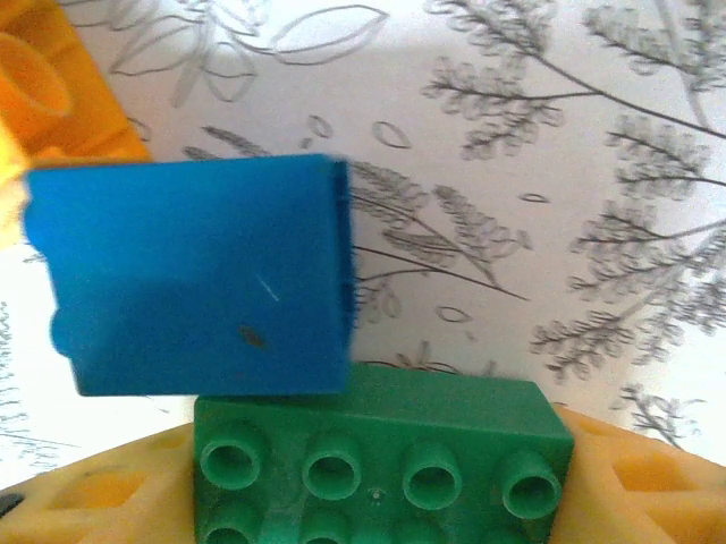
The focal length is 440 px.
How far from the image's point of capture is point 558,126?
0.262 feet

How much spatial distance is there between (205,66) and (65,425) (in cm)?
8.5

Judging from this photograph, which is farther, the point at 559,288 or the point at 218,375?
the point at 559,288

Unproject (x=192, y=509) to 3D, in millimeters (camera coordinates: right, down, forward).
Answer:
(-29, 40, 74)

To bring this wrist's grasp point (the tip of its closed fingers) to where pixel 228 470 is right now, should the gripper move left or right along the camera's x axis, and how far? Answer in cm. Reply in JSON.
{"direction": "left", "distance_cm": 2.4}

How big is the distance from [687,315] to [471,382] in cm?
4.6

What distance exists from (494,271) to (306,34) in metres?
0.056

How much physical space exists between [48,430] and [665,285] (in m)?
0.137

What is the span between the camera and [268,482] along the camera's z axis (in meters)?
0.074

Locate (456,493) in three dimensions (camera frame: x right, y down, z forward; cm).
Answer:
(1.4, 3.5, 6.9)

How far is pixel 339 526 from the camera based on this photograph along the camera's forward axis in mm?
73

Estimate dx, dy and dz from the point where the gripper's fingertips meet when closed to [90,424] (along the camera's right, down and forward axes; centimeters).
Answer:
(-6.4, -0.1, 0.6)

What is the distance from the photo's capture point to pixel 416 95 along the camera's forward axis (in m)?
0.079

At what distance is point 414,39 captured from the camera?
77 millimetres

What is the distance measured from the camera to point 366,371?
3.44 inches

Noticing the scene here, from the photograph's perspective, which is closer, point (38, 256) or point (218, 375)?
point (218, 375)

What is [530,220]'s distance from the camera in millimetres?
84

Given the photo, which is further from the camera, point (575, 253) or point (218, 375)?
point (575, 253)

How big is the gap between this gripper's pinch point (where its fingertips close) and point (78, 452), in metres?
0.068

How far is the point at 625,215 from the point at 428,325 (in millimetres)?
43

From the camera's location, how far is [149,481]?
0.217ft

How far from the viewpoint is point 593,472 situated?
66 millimetres

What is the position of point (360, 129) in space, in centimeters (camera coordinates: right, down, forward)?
(-0.1, -2.6, 8.1)

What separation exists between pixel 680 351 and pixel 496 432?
4.8 cm
